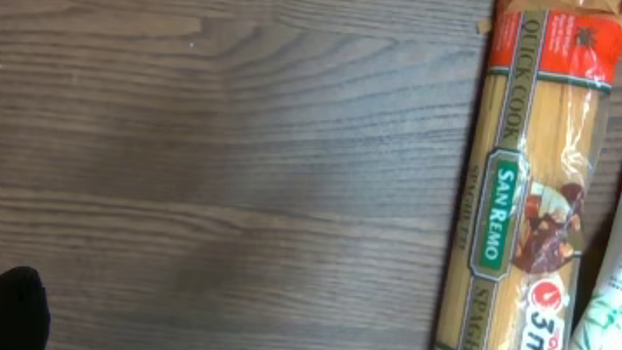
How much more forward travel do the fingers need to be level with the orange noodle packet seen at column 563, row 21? 10.8 inches along the approach axis.
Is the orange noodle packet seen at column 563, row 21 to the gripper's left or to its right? From what I can see, right.
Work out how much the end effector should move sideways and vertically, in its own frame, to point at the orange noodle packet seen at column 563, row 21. You'd move 5.6 inches to the right and 1.6 inches down.
